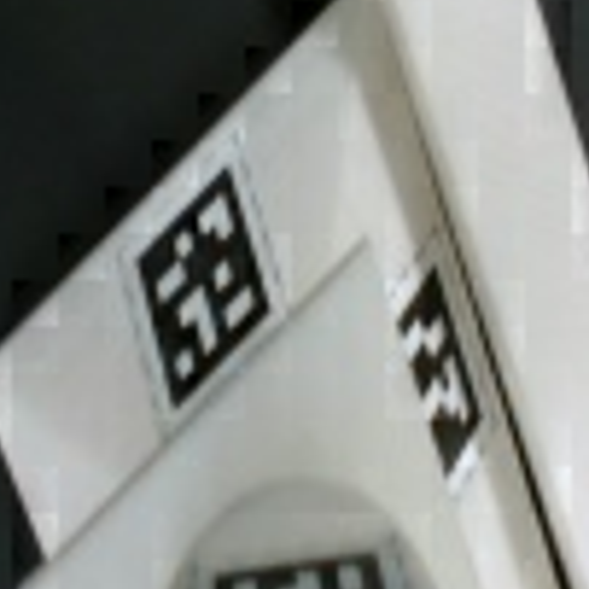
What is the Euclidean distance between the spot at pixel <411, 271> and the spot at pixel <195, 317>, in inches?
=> My estimate is 1.6 inches.
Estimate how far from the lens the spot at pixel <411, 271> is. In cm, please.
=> 17.3 centimetres or so.
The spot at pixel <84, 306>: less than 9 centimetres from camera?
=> no
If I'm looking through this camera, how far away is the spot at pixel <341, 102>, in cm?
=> Maybe 17.1 centimetres.
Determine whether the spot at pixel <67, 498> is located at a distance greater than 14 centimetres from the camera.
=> yes
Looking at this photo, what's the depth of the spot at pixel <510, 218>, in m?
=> Its depth is about 0.159 metres.
